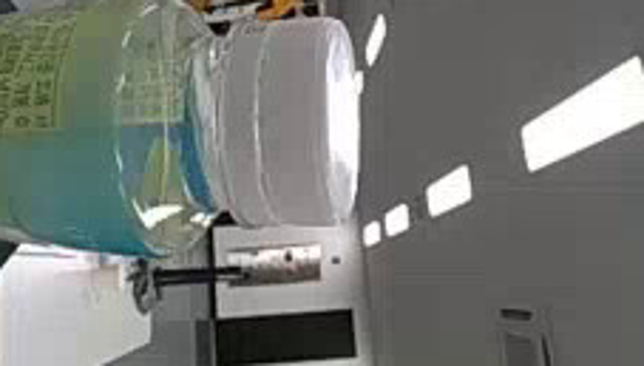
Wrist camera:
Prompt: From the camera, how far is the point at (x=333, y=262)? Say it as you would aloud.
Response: Seven hundred seventy centimetres.

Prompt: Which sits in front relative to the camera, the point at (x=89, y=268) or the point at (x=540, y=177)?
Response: The point at (x=89, y=268).

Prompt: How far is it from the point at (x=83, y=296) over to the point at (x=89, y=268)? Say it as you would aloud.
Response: Eight centimetres.

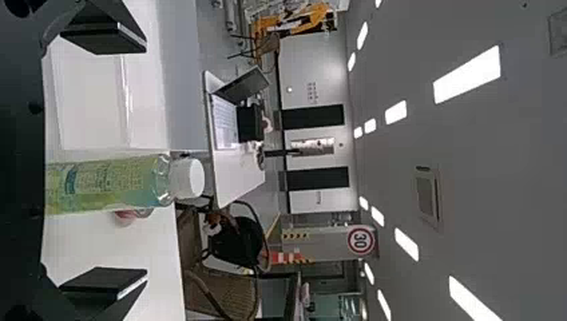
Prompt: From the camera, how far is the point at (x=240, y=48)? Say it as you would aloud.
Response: Four hundred ninety centimetres.

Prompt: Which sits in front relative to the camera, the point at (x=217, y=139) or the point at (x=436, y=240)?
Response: The point at (x=217, y=139).

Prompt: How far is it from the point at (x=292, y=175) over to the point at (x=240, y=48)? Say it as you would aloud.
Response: Three hundred twenty-three centimetres.

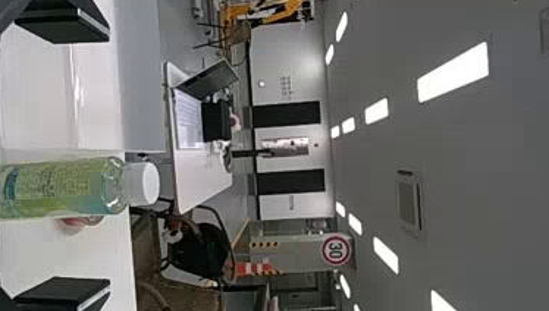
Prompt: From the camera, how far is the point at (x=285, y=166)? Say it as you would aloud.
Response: Seven hundred twenty-five centimetres.

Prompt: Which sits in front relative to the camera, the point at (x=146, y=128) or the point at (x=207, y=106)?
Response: The point at (x=146, y=128).

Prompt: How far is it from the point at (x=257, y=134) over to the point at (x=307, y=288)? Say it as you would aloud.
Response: Three hundred eighty-four centimetres.

